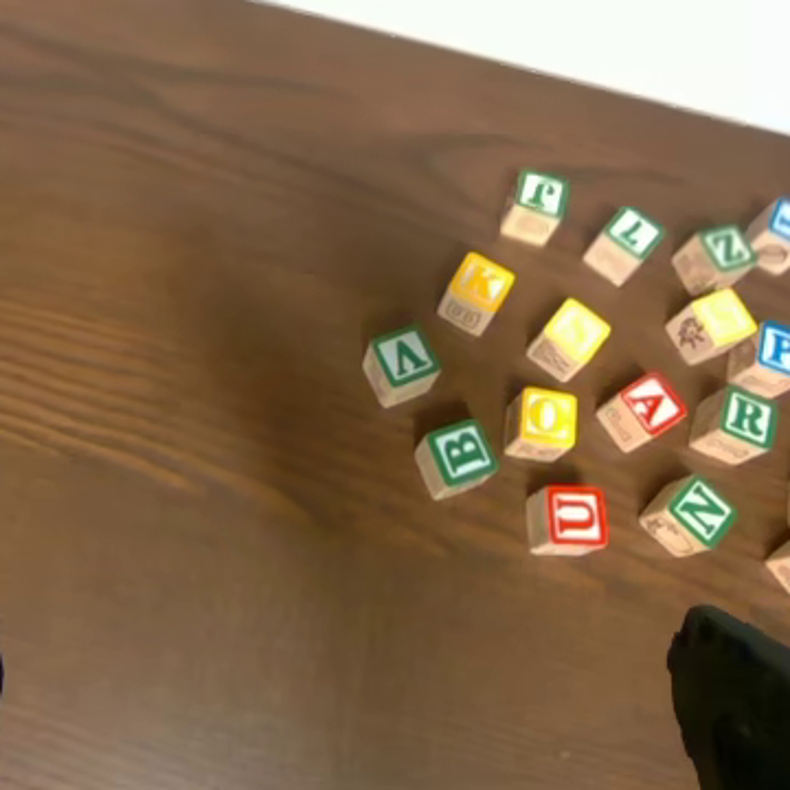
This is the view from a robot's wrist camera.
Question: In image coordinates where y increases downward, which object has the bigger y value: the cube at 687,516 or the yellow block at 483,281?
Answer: The cube

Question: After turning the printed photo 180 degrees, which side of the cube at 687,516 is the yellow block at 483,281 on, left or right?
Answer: Right

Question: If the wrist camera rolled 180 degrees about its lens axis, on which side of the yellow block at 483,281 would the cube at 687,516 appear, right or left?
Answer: Left

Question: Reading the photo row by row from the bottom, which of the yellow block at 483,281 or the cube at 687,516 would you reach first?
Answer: The cube

